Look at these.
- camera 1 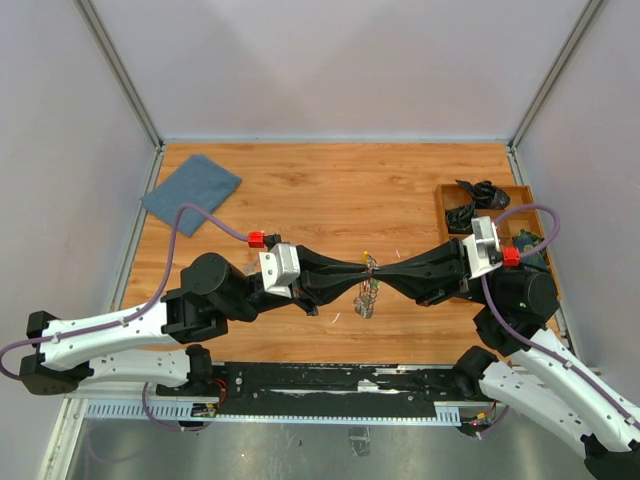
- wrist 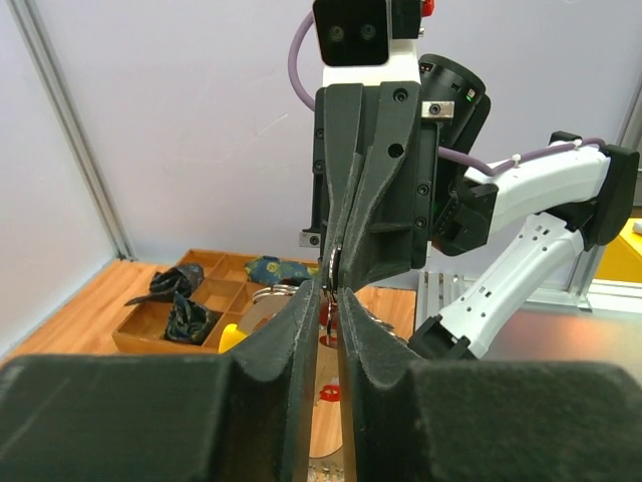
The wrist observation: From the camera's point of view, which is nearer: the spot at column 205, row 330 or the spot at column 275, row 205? spot at column 205, row 330
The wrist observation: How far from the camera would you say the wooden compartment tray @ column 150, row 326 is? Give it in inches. 28.7
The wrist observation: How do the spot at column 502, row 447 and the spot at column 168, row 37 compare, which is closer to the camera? spot at column 502, row 447
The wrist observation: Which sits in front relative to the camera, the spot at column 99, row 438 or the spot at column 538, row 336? spot at column 99, row 438
